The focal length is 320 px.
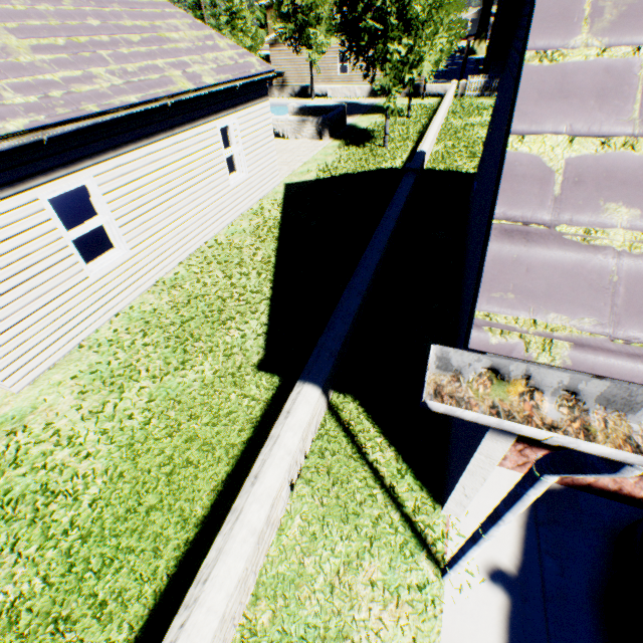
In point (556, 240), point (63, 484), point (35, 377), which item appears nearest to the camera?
point (556, 240)

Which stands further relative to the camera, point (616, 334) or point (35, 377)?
point (35, 377)

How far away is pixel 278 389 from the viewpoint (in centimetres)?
520

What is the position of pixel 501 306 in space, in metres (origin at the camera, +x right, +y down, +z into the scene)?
(0.62, -0.05, 1.11)

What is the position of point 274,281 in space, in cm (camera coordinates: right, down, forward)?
(-109, -92, 749)

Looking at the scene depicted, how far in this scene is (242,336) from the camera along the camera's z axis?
6148 millimetres

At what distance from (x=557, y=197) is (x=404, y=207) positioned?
8.63m

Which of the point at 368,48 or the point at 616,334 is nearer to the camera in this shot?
the point at 616,334

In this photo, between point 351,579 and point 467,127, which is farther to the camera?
point 467,127

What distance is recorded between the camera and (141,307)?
7.04m

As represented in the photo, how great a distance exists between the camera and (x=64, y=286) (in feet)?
19.0

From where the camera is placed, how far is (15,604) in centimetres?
338

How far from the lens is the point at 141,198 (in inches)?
271

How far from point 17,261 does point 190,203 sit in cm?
406

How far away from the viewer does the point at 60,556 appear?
145 inches

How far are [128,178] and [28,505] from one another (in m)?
5.79

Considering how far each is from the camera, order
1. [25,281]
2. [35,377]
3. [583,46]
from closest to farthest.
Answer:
[583,46] → [25,281] → [35,377]

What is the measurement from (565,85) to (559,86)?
0.02 meters

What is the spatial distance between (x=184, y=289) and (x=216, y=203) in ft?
10.6

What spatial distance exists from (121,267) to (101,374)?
236 cm

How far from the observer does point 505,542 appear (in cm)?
356

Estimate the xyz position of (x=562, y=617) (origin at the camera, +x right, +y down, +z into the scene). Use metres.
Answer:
(2.31, 2.84, 3.09)

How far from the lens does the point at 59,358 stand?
5.97 m
